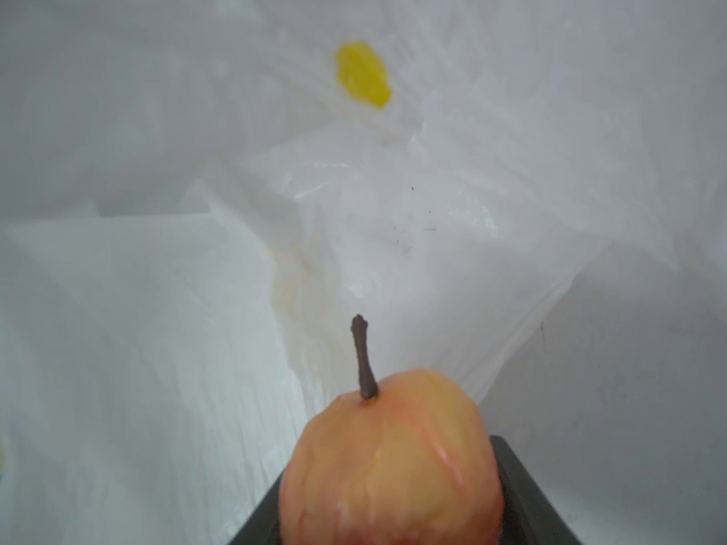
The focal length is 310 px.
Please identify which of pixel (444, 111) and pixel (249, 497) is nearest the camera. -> Going with pixel (249, 497).
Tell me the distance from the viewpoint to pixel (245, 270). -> It's about 174mm away.
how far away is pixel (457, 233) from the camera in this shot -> 157mm from the camera.
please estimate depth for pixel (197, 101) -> Roughly 204mm from the viewpoint.
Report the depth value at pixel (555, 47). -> Its depth is about 168mm.
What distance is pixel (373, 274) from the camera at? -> It's 160mm away.
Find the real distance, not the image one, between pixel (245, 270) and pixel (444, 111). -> It's about 140mm.
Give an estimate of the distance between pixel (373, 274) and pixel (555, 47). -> Around 157mm, point to point.
